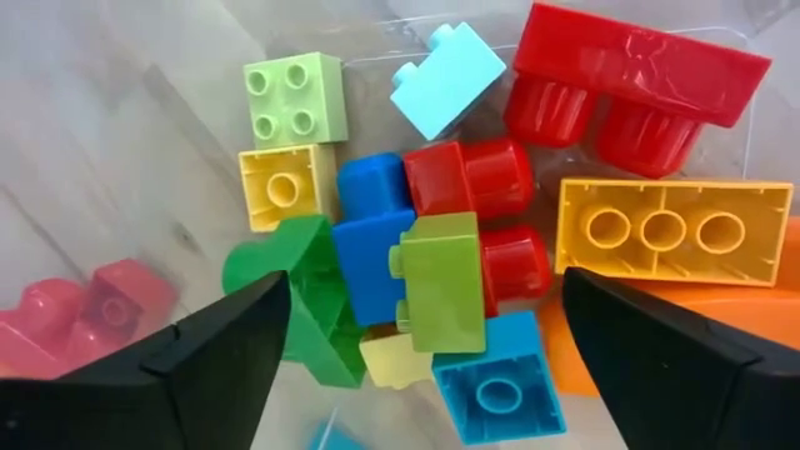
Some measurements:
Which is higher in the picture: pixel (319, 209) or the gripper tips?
In the picture, pixel (319, 209) appears higher than the gripper tips.
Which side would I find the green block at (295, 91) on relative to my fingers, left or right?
Left.
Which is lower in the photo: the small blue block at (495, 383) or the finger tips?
In the photo, the small blue block at (495, 383) appears lower than the finger tips.
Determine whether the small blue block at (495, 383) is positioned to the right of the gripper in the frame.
Yep
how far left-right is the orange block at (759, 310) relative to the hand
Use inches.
About 3.8 inches right.
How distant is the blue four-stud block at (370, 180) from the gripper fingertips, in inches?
2.0 inches, roughly.
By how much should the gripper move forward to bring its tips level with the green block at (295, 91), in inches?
About 2.3 inches.
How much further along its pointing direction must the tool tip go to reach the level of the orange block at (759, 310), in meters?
Roughly 0.008 meters.
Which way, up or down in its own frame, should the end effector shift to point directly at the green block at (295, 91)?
It's up.
